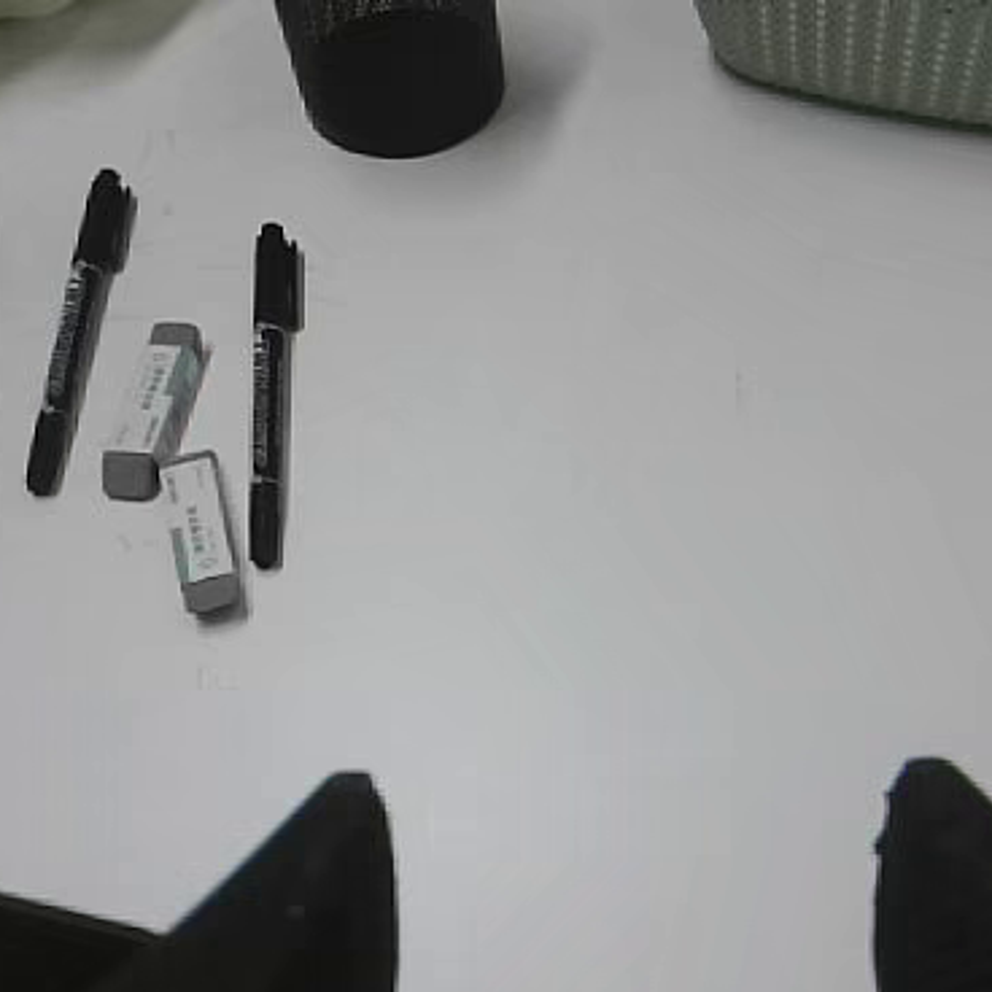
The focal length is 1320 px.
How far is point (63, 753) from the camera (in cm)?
35.9
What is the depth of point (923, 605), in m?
0.374
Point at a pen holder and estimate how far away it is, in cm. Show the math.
Position in the image: (400, 79)
Opposite edges: (297, 78), (502, 78)
Apparent span = 502 − 297 = 205 px
Physical span ≈ 7.2 cm
Distance = focal length × physical span / apparent span = 1320 × 7.2 / 205 = 46.4 cm
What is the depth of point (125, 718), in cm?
36.4
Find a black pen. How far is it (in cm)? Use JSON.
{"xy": [95, 262], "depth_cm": 44.5}
